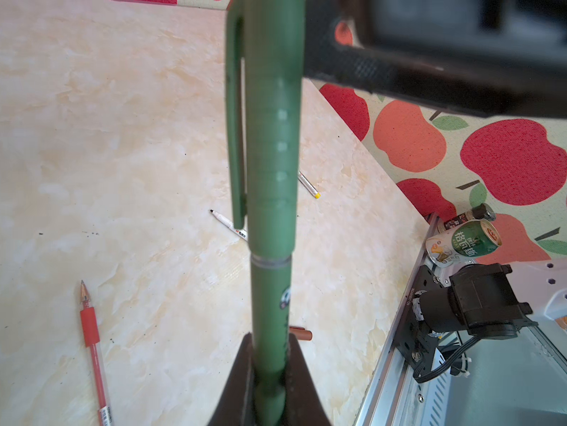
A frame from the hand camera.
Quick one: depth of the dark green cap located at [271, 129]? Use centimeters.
5.0
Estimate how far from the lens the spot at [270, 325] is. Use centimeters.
6.8
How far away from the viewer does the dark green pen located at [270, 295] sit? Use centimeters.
6.4
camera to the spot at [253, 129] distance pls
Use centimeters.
5.1
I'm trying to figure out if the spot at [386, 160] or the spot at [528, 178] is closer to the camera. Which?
spot at [528, 178]
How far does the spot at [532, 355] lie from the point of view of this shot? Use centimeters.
59.0
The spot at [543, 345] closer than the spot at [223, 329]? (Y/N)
N
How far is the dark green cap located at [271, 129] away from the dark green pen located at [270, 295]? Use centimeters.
4.0
